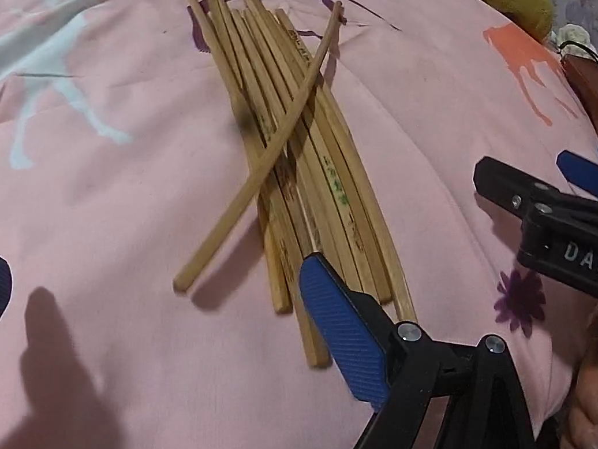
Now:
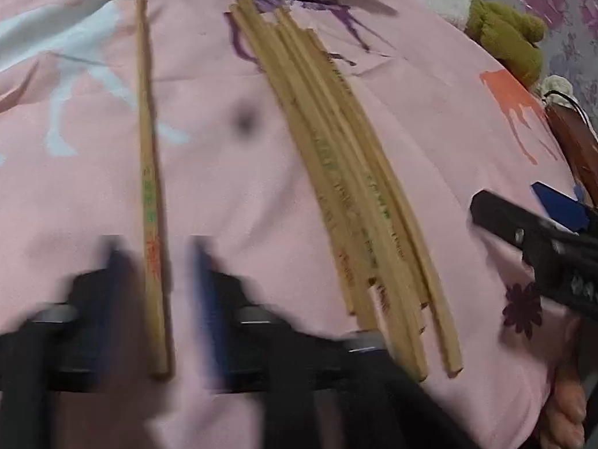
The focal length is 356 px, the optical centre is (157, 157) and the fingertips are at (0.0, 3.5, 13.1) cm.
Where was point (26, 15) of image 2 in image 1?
[1, 40]
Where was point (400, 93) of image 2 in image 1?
[378, 64]
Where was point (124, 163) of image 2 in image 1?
[73, 170]
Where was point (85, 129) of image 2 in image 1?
[43, 142]
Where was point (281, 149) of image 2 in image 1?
[226, 141]
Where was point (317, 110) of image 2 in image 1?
[274, 94]
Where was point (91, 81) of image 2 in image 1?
[54, 95]
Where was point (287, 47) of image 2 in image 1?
[251, 32]
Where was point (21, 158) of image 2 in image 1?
out of view
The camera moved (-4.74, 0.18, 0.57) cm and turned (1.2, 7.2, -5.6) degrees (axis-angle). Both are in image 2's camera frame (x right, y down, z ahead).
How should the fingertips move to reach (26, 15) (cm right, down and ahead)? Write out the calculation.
Same point in image 1: (1, 40)
Lens distortion: too large to triangulate
Depth ≈ 21.6 cm
Right of the camera ≈ -8.9 cm
Down from the camera ≈ -9.6 cm
From the fingertips = (right, down, depth) − fingertips = (-8.9, -9.6, 21.6) − (0.0, 3.5, 13.1) = (-8.9, -13.1, 8.5) cm
Is that point where the fingertips would close? no
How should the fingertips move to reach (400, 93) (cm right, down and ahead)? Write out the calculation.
Same point in image 1: (378, 64)
Lens distortion: too large to triangulate
Depth ≈ 20.5 cm
Right of the camera ≈ 17.1 cm
Down from the camera ≈ -4.5 cm
From the fingertips = (right, down, depth) − fingertips = (17.1, -4.5, 20.5) − (0.0, 3.5, 13.1) = (17.1, -8.0, 7.4) cm
Is that point where the fingertips would close? no
